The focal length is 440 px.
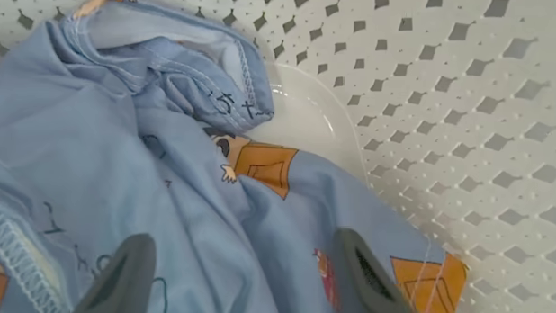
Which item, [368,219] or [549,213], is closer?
[549,213]

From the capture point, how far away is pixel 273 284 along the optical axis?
137mm

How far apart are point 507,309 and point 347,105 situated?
0.089 meters

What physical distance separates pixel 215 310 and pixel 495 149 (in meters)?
0.096

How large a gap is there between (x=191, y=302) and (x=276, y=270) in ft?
0.092

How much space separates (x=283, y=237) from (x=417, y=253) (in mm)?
46

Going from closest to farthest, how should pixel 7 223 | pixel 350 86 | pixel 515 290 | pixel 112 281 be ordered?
pixel 112 281, pixel 7 223, pixel 515 290, pixel 350 86

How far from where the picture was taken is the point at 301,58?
6.82 inches

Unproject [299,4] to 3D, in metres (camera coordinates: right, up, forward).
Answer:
(0.007, 0.051, 0.151)

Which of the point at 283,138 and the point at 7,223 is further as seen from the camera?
the point at 283,138

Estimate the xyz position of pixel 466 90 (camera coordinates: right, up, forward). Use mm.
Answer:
(57, 20, 139)

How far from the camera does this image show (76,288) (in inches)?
4.71

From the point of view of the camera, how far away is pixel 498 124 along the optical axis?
0.134m

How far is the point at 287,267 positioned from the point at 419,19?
86 mm

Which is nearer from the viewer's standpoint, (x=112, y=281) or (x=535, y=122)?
(x=112, y=281)

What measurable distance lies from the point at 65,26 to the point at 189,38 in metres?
0.040

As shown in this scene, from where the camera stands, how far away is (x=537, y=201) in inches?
5.04

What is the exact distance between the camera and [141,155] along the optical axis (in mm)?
132

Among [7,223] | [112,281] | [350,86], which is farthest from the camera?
[350,86]

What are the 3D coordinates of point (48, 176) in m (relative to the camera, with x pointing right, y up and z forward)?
(-0.064, -0.006, 0.120)

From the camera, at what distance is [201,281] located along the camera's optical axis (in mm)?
129

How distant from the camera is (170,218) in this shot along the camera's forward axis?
131 mm

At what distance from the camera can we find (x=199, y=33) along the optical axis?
15.7 cm
